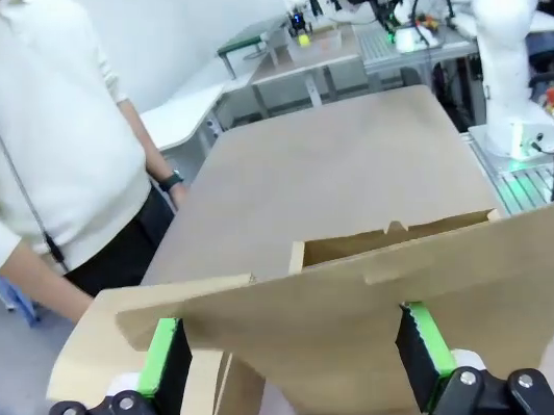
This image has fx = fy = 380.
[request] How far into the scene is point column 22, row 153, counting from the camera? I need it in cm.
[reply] 53.4
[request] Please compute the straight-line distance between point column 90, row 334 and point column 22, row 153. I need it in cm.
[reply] 35.0
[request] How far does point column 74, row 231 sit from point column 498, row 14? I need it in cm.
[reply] 88.1
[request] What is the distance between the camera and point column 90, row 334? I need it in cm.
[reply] 39.5
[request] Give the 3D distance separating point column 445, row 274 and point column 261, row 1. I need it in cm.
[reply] 335.6
